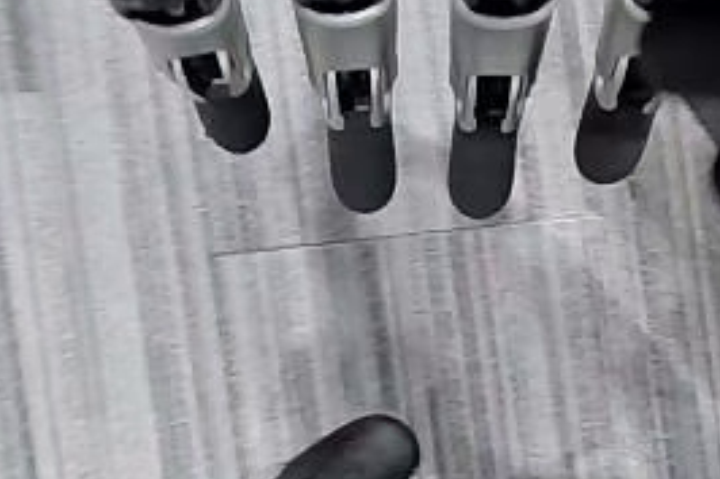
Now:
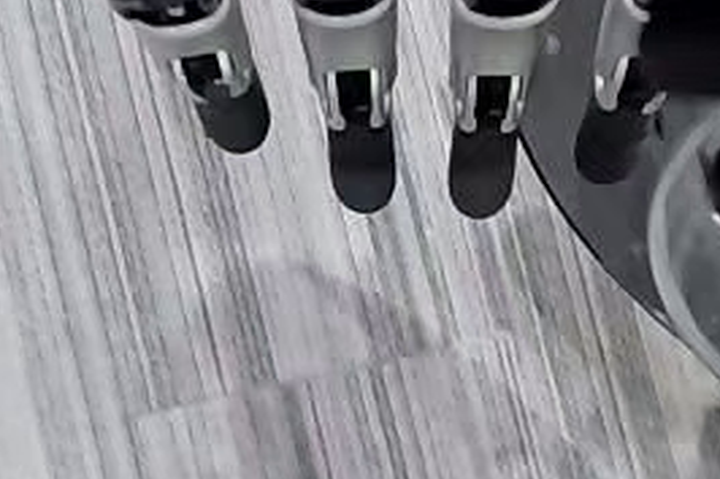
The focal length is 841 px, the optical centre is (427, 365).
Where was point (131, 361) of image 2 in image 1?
[220, 202]
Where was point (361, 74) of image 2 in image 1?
on the gripper
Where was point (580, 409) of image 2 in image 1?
[663, 302]
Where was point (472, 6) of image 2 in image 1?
on the gripper
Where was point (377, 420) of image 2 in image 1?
[454, 288]
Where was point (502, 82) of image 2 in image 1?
on the gripper
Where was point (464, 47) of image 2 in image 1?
on the gripper
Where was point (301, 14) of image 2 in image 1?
on the gripper
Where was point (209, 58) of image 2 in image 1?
on the gripper
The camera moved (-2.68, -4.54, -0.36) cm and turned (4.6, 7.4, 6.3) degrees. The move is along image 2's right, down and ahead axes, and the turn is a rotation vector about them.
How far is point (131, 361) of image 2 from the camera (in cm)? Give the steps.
In image 1: (220, 202)
Lens distortion: small
With the camera's turn undone = (220, 202) rotated by (-4.6, -7.4, -6.3) degrees = (90, 296)
Shift in y = 296 - 361 = -65 px
Pixels from centre = 296 - 365 = -69 px
Depth = (focal length * move down - pixels from centre * move ahead) / shift = (841 * (-4.54) - (-69) * (-0.36)) / (-65) = (-3818.14 - 24.84) / (-65) = -3842.98 / (-65) = 59.1 cm
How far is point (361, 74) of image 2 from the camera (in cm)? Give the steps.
In image 1: it moves with the camera, so can't triangulate
Depth by eye: about 15.1 cm
